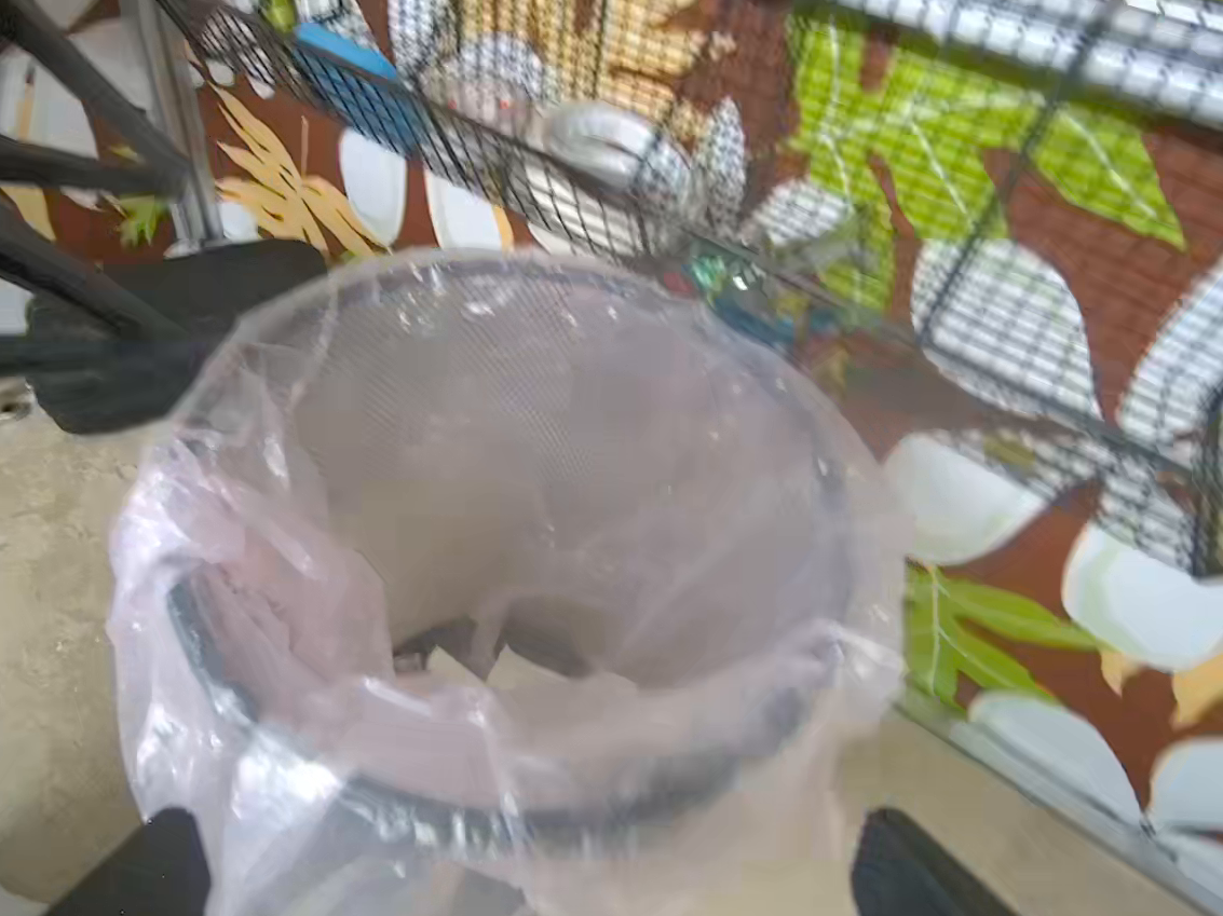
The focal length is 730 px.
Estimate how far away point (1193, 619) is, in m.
0.40
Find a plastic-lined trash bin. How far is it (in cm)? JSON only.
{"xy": [508, 542], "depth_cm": 43.1}
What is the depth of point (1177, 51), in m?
0.27
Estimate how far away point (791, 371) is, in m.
0.29
